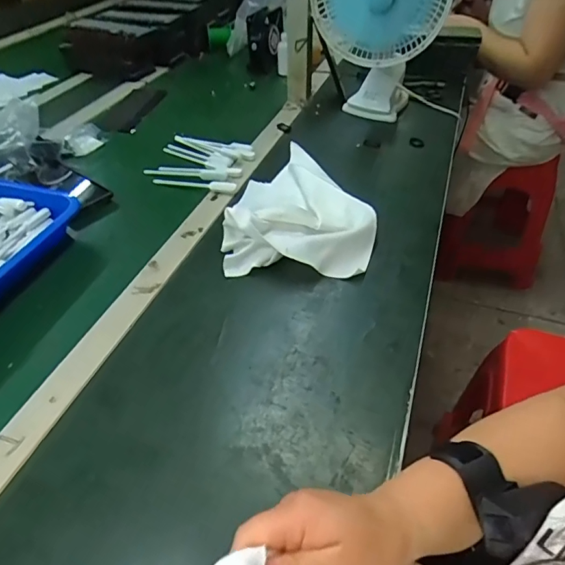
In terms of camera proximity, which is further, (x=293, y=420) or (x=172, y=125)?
(x=172, y=125)

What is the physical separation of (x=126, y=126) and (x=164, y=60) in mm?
339

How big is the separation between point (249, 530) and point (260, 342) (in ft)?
0.740

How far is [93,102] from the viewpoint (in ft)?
3.276

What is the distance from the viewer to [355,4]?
2.538 ft

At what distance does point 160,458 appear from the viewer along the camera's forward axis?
1.237 feet

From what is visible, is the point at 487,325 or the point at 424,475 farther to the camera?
the point at 487,325

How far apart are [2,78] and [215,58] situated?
1.719 feet

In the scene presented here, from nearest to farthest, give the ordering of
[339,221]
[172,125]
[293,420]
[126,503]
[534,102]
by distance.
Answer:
[126,503]
[293,420]
[339,221]
[172,125]
[534,102]

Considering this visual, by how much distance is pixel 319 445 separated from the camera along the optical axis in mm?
387

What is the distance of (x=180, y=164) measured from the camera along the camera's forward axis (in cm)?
76.7

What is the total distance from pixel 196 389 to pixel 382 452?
0.173m

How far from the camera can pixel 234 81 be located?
1080 millimetres

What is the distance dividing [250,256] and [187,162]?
301 millimetres

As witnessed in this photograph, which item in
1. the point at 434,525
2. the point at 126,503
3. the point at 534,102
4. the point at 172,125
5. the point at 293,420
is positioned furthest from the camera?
the point at 534,102

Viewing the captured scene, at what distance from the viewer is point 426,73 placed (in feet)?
3.278

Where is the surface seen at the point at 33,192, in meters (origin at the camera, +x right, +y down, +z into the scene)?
(-0.344, -0.124, 0.630)

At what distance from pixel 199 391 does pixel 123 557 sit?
0.454 ft

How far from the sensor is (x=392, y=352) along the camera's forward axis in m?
0.471

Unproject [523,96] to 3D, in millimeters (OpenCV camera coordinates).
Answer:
(619, -478, 1172)

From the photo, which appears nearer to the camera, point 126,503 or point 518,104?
point 126,503

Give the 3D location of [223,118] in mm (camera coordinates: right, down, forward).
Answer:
(-122, -340, 945)

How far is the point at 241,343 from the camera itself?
1.542 ft
